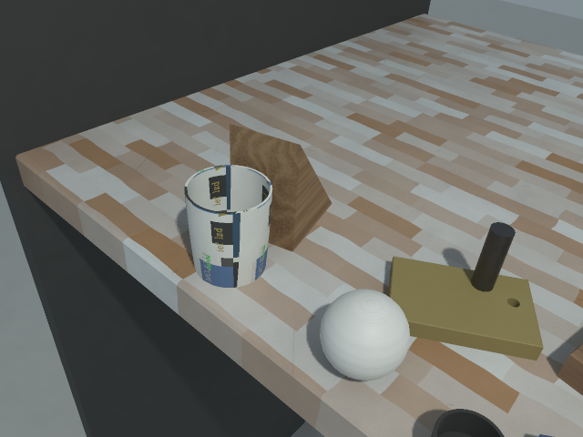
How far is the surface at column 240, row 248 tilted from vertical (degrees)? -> 2°
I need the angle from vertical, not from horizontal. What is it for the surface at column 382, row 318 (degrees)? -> 67°
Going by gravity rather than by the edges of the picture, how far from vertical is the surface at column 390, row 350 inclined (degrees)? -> 26°
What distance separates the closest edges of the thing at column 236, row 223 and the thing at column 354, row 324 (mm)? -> 56 millimetres
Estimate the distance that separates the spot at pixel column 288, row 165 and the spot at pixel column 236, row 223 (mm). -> 48 millimetres
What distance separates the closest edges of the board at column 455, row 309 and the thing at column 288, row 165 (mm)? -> 59 millimetres
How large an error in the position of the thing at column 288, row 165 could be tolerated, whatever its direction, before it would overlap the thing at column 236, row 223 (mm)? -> 4 millimetres
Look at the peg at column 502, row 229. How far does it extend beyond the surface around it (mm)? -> 40 millimetres
